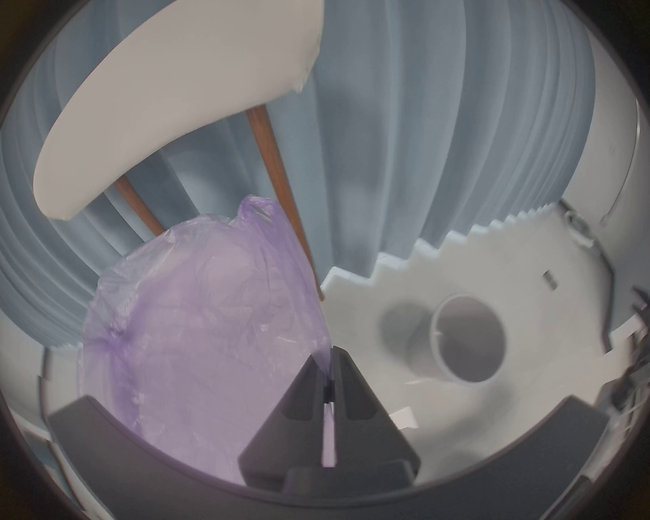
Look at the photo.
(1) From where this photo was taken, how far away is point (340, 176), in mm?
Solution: 383 mm
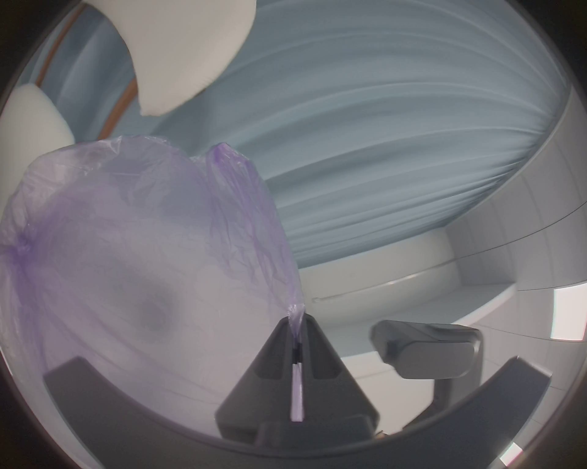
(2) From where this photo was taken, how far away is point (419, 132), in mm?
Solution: 365 mm
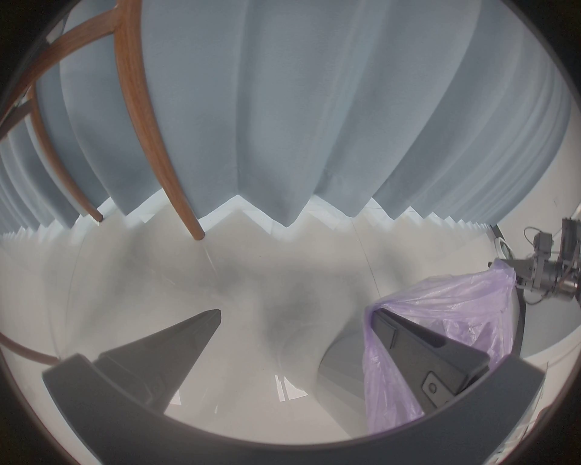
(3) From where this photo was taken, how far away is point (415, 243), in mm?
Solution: 464 mm
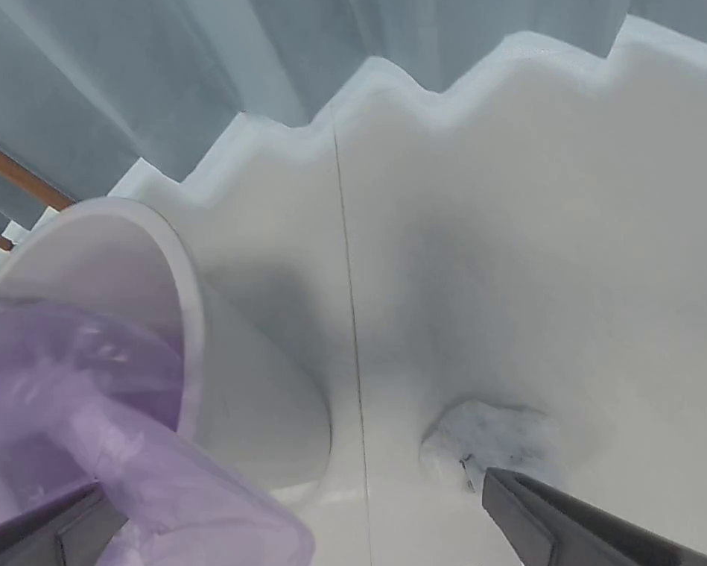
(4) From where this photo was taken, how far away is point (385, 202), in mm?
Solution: 416 mm
